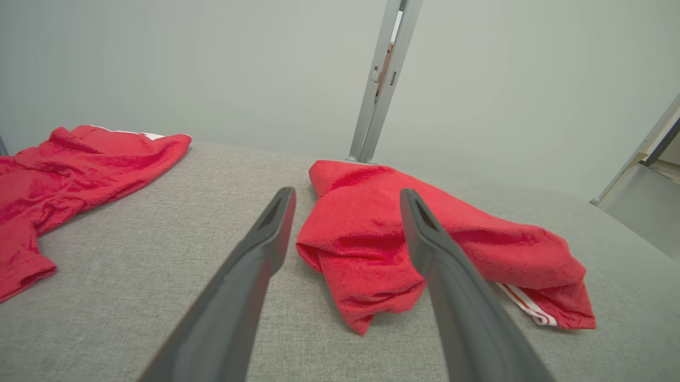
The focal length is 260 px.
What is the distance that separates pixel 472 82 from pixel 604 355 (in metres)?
0.664

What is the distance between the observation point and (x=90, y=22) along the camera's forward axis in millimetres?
544

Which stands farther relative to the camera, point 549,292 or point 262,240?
point 549,292

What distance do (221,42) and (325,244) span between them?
23.86 inches

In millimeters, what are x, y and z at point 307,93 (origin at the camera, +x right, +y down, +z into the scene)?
(-88, -234, 681)

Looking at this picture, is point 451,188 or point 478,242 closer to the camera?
point 478,242

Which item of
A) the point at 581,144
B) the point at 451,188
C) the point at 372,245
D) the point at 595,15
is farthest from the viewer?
the point at 581,144

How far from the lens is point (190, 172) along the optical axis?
1.103ft

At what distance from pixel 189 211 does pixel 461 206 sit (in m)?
0.278

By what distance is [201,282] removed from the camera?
0.688ft

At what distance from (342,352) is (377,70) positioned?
0.644m

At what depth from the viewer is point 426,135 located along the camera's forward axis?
2.562ft

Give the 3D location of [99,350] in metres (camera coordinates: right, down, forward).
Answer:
(-0.157, 0.110, 0.157)

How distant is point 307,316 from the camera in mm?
206

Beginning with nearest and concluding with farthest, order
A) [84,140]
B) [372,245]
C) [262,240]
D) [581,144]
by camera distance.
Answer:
1. [262,240]
2. [372,245]
3. [84,140]
4. [581,144]

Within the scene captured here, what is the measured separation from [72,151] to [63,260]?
144mm

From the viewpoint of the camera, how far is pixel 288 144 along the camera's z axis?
2.450 feet

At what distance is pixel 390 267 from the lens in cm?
20.0

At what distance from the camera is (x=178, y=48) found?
0.593 metres

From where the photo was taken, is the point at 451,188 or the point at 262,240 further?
the point at 451,188

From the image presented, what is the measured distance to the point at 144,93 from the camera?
0.635m

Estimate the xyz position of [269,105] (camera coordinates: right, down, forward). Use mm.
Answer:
(-190, -203, 686)

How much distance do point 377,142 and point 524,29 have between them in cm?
47.4
